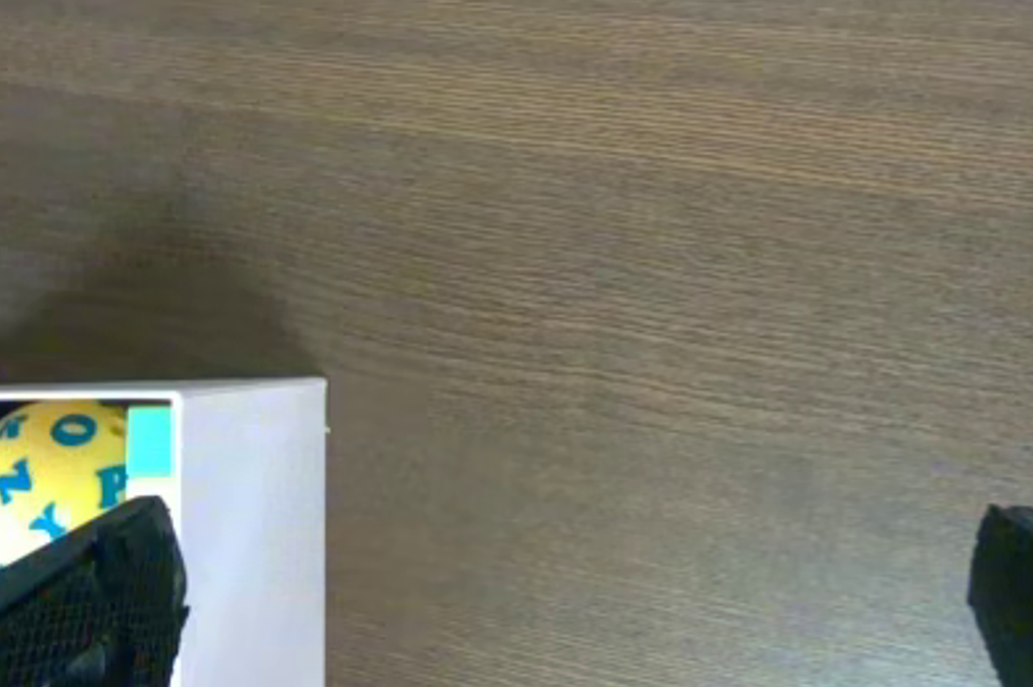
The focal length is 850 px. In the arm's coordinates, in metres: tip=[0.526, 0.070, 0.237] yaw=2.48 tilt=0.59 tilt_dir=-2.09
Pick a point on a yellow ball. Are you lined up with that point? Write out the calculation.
Yellow ball: at (45, 473)
Going straight down, the gripper lands at: (649, 417)
Offset right in the image: about -0.205 m
Offset up in the image: about -0.019 m
Image right, in the arm's axes = (cos(yaw), sin(yaw)) = (cos(2.48), sin(2.48)) = (-0.789, 0.614)
Image up, in the arm's axes = (-sin(yaw), cos(yaw)) = (-0.614, -0.789)
Move = offset right * image right + offset up * image up = -0.205 * (-0.789, 0.614) + (-0.019) * (-0.614, -0.789) = (0.173, -0.111) m
Target = tip + move = (0.526, 0.070) + (0.173, -0.111) = (0.699, -0.041) m
Length of the move = sqrt(0.173^2 + (-0.111)^2) = 0.206 m
Lined up (within 0.02 m)? 0.206 >= 0.02, so no
